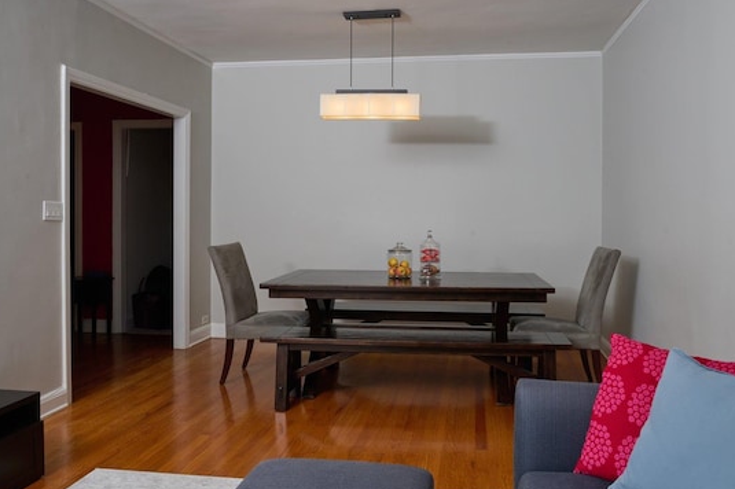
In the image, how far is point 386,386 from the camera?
13.4 ft

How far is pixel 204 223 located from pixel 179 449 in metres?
2.95

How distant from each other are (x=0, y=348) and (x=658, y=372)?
317cm

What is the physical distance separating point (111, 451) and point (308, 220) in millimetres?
2987

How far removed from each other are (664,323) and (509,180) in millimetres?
2121

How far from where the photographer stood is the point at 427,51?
5147 millimetres

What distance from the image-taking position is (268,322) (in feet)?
13.5

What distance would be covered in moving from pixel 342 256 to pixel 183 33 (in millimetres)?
2295

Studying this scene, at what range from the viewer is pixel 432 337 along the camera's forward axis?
3.68 metres

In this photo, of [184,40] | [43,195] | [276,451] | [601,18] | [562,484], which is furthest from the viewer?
[184,40]

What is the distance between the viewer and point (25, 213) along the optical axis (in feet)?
11.0

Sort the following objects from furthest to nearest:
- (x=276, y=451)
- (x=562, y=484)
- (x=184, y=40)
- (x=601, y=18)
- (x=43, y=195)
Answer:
(x=184, y=40) > (x=601, y=18) > (x=43, y=195) > (x=276, y=451) > (x=562, y=484)

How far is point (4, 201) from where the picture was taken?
3.22 meters

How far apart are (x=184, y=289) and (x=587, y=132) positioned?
3.77 meters

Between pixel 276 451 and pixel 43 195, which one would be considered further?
pixel 43 195

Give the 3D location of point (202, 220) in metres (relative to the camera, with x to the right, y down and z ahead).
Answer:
(-1.52, -0.22, 5.56)

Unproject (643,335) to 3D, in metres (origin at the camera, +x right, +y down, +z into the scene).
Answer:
(1.85, 0.61, 3.90)

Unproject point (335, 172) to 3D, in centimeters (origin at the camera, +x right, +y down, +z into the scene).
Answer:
(-29, -67, 551)

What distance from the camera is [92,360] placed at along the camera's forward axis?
489cm

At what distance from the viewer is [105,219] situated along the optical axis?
6.09 metres

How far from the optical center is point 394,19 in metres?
4.33

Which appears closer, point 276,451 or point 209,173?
point 276,451

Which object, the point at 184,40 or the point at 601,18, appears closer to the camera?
the point at 601,18
